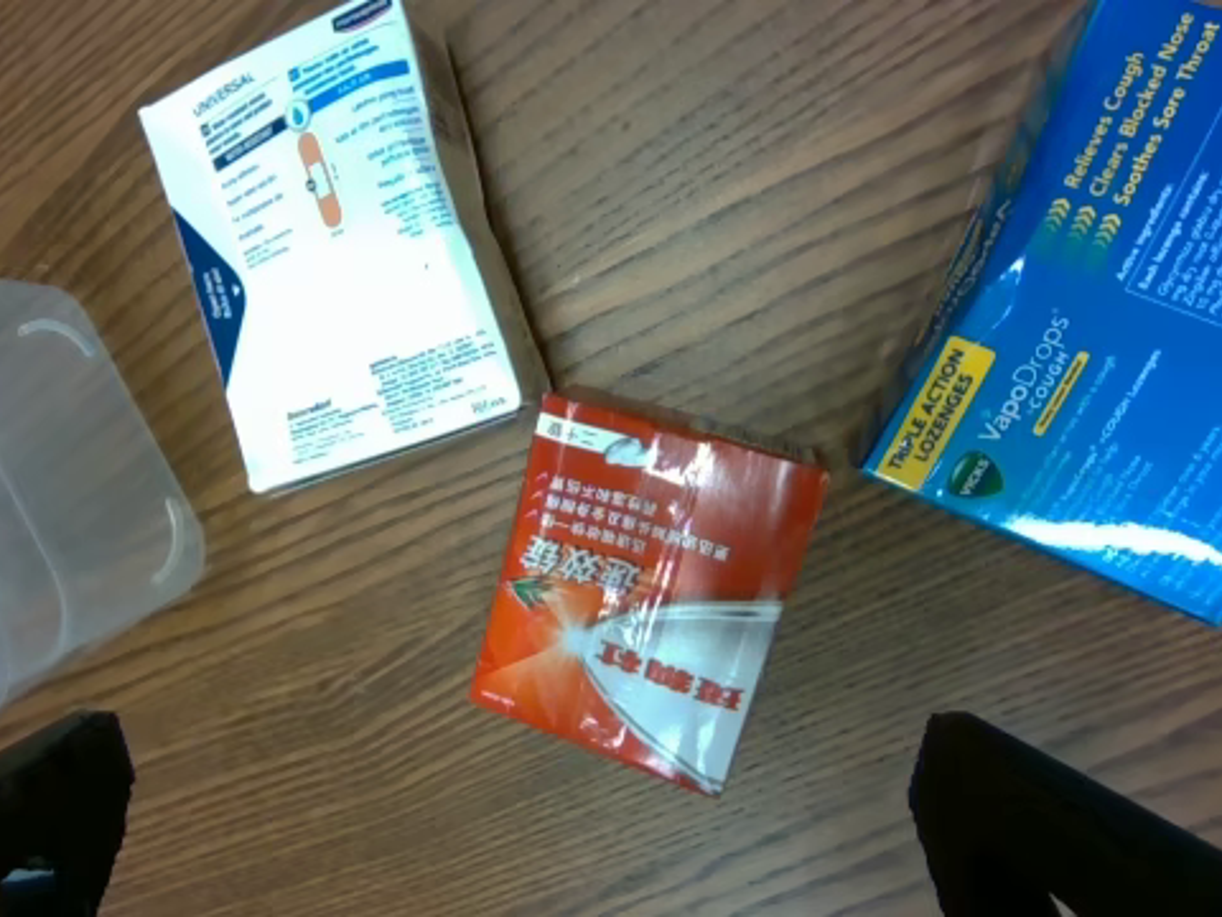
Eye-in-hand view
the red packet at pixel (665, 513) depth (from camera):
200 millimetres
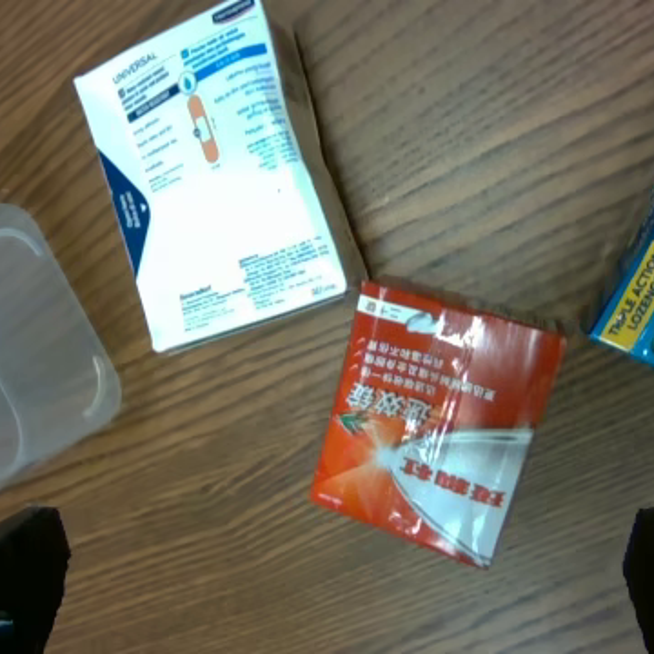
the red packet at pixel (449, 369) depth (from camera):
202 millimetres
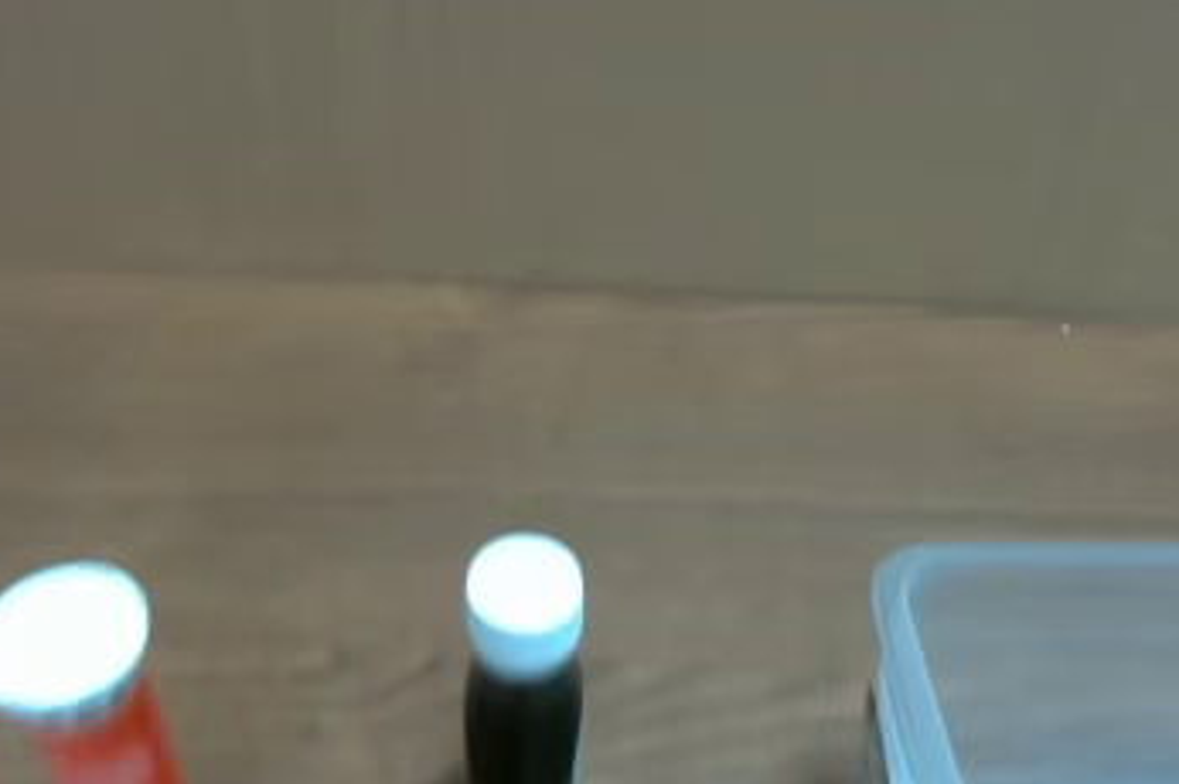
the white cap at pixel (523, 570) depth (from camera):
278 millimetres
